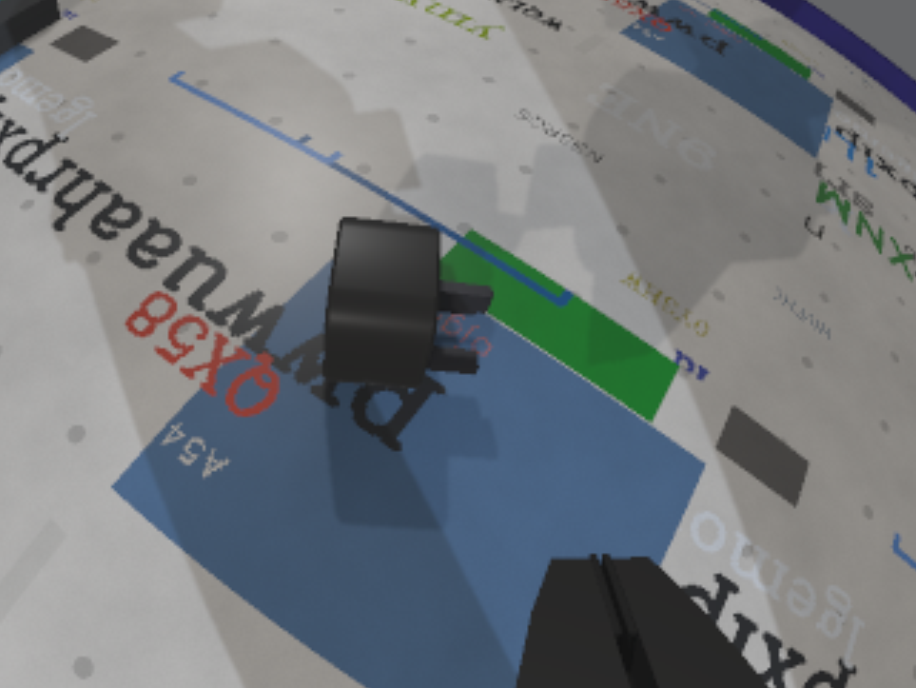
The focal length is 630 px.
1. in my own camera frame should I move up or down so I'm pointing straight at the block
Nudge it up.
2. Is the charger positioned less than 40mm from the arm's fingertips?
no
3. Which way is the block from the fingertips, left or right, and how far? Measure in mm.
Something like 264mm to the left.
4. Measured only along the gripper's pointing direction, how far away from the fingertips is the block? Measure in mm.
Approx. 168mm.
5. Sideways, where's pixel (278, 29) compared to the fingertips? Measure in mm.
Best guess: 123mm to the left.
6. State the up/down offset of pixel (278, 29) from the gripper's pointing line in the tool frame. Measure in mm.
It's 172mm up.
